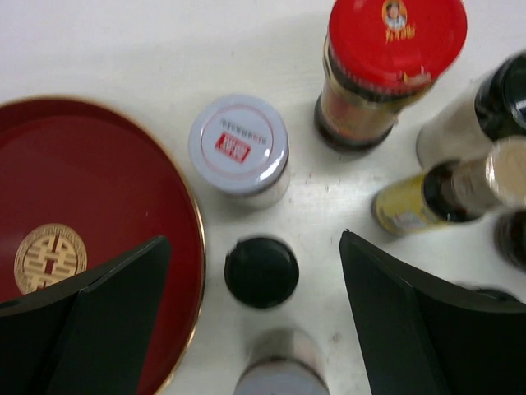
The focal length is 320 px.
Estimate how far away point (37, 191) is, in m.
0.30
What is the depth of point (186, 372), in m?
0.27
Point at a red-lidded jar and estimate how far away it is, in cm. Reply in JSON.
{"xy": [388, 48], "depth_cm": 15.4}
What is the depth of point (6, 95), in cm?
32.1
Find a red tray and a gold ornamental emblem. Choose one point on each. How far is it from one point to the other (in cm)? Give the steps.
Red tray: pixel (92, 188), depth ~ 29.8 cm
Gold ornamental emblem: pixel (52, 254), depth ~ 29.2 cm
Difference in the image plane ~ 6.9 cm
Depth difference = 29.8 - 29.2 = 0.6 cm
Distance = sqrt(difference in the image plane**2 + depth difference**2) = sqrt(6.9**2 + 0.6**2) = 6.9 cm
